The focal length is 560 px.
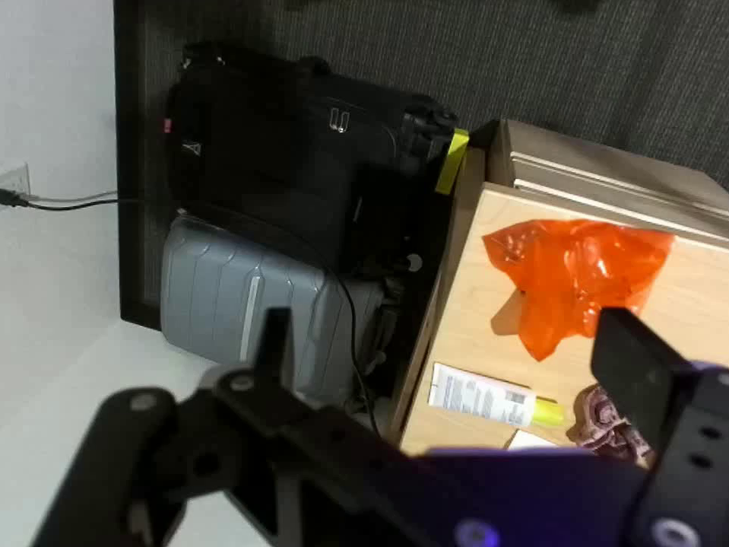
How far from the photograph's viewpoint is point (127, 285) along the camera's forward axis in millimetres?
1551

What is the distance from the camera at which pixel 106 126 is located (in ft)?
4.153

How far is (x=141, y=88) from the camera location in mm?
1325

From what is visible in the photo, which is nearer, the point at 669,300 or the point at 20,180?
the point at 669,300

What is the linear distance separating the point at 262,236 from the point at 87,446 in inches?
45.94

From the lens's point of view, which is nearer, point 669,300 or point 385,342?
point 669,300

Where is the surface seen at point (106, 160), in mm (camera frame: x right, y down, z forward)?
(-611, -267, 1300)

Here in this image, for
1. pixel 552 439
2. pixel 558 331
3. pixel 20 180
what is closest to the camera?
pixel 558 331

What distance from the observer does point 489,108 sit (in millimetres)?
1215

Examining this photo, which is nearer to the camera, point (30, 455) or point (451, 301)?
point (451, 301)

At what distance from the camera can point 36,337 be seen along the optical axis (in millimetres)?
1185

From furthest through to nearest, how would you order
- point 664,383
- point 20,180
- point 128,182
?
point 128,182 > point 20,180 > point 664,383

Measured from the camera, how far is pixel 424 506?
0.074 meters

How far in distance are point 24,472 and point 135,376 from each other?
1.161 feet

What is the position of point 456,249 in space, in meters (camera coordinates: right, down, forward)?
(0.090, -0.024, 0.551)

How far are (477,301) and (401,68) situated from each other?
82.6 centimetres

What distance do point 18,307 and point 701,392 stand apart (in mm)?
1253

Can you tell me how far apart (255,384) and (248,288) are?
1233 mm

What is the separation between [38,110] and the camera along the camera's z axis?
102.9 cm

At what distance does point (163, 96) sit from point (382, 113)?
588 millimetres

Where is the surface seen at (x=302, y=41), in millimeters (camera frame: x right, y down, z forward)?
(-135, -507, 1217)

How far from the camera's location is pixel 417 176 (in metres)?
1.137

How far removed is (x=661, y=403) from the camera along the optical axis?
13.1 cm
